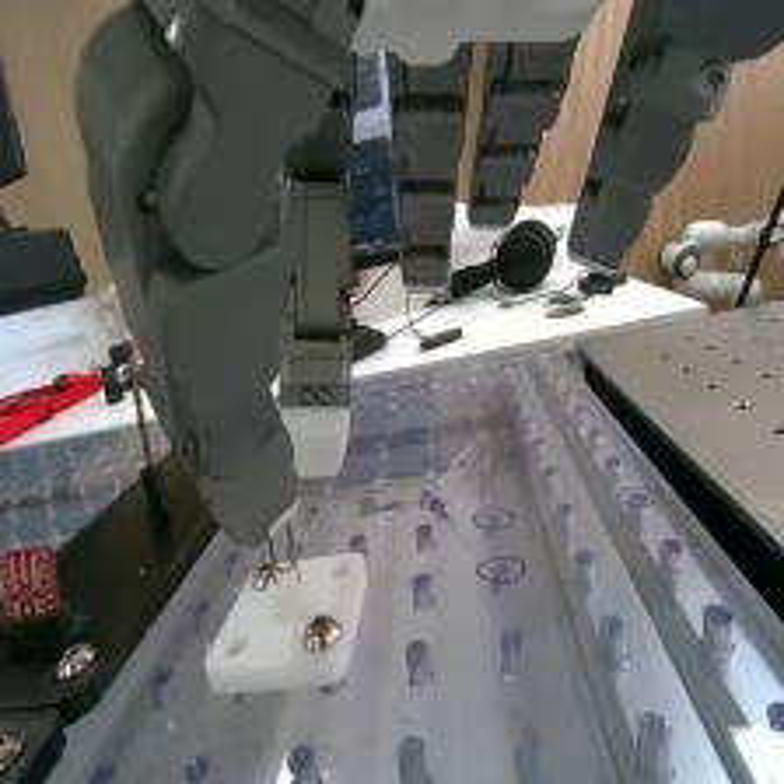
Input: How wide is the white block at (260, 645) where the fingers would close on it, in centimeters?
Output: 4 cm.
